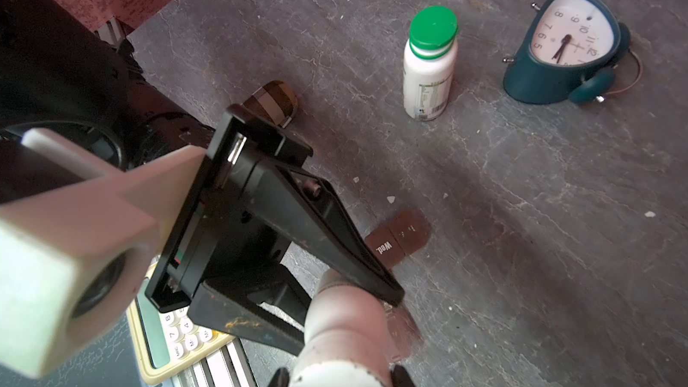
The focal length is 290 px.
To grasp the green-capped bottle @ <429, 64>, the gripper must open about 4.7cm.
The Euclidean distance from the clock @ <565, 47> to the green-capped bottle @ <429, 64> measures 13.9cm.
